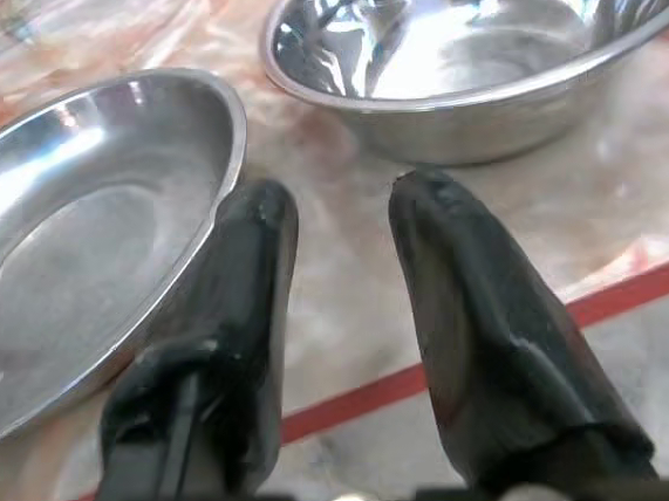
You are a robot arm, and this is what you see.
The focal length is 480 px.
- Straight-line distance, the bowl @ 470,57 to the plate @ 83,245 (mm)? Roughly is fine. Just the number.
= 191
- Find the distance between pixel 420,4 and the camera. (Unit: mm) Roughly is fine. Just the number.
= 211
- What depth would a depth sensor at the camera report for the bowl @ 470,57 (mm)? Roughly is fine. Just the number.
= 201
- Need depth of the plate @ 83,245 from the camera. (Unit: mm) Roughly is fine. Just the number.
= 213
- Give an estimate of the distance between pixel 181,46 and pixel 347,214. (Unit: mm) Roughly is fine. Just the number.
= 230
